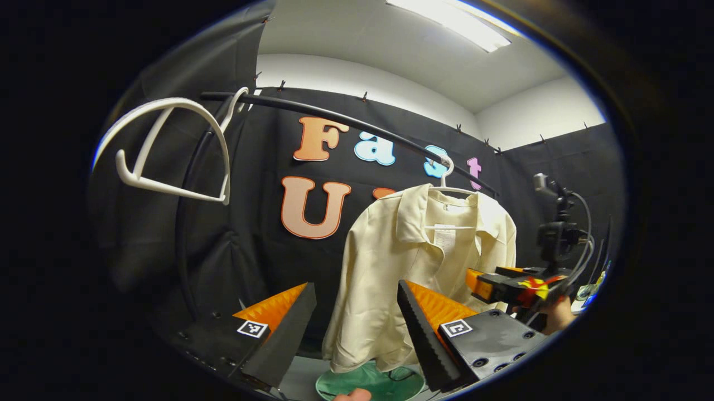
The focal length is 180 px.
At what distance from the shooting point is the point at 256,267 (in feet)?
2.436

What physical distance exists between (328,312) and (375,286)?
611 mm

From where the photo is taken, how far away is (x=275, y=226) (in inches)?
30.58

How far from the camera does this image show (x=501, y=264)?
239 mm

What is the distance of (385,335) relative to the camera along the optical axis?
0.941ft

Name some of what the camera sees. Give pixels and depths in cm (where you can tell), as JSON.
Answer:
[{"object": "cream button shirt", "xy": [379, 267], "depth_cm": 33.8}, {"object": "green laundry hamper", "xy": [379, 384]}, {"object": "empty white hanger", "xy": [167, 150]}, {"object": "black rail", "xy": [334, 115], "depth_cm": 25.9}]

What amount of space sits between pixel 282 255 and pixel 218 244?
1.046ft

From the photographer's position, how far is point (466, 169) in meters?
0.992

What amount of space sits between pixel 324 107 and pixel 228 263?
1098 mm

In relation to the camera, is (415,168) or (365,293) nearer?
(365,293)

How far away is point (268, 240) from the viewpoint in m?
0.768

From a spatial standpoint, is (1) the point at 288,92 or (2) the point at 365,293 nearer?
(2) the point at 365,293

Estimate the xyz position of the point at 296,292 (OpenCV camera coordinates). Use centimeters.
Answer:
(-4.7, 8.0, 11.9)

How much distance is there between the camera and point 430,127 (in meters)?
1.049

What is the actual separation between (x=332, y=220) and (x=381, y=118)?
758mm

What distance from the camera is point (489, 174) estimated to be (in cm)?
103.9

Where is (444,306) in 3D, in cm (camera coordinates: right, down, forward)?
(5.9, 7.9, 9.0)

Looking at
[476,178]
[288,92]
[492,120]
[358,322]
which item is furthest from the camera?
[492,120]
